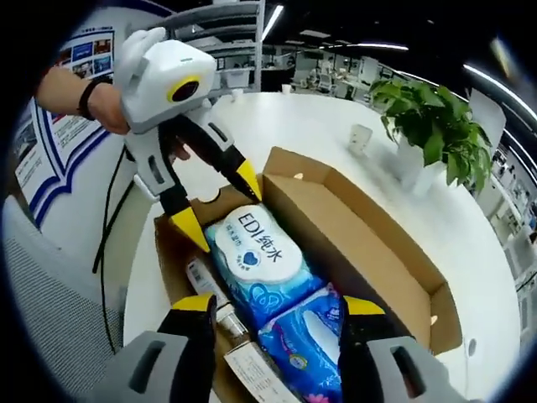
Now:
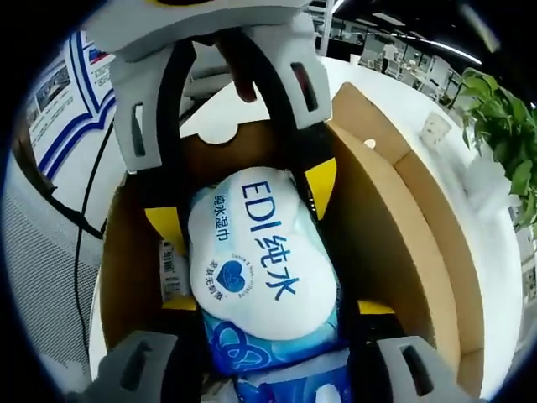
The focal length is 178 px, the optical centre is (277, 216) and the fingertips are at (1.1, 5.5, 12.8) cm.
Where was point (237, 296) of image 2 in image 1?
[256, 266]
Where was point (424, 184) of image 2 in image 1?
[346, 189]
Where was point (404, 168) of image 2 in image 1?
[330, 182]
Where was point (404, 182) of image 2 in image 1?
[331, 191]
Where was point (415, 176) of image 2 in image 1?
[339, 185]
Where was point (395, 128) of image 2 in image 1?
[317, 161]
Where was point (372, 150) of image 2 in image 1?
[300, 180]
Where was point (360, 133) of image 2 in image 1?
[291, 172]
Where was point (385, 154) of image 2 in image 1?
[312, 178]
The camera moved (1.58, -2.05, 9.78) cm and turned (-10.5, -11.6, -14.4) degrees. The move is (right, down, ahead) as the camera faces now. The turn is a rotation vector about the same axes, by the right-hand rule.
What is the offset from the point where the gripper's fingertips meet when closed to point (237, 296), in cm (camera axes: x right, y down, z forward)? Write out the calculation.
Same point in image 1: (256, 266)
Lens distortion: small
Without the rotation = (256, 266) rotated by (10.5, 11.6, 14.4) degrees = (285, 230)
Shift in y = 230 - 296 = -66 px
Pixels from centre = 230 - 216 = 14 px
Depth = (focal length * move down - pixels from centre * move ahead) / shift = (178 * (-2.05) - 14 * 9.78) / (-66) = (-364.9 - 136.92) / (-66) = -501.82 / (-66) = 7.6 cm
Right of the camera ~ -1.9 cm
Down from the camera ~ 3.8 cm
Offset = (right, down, depth) - fingertips = (-1.9, 3.8, 7.6) - (1.1, 5.5, 12.8) = (-3.0, -1.7, -5.2) cm
Between the fingers? no
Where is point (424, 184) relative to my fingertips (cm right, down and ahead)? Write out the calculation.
Same point in image 1: (346, 189)
Lens distortion: too large to triangulate
Estimated depth ~ 15.9 cm
Right of the camera ~ 17.8 cm
Down from the camera ~ -3.9 cm
Offset = (right, down, depth) - fingertips = (17.8, -3.9, 15.9) - (1.1, 5.5, 12.8) = (16.7, -9.4, 3.1) cm
Between the fingers? no
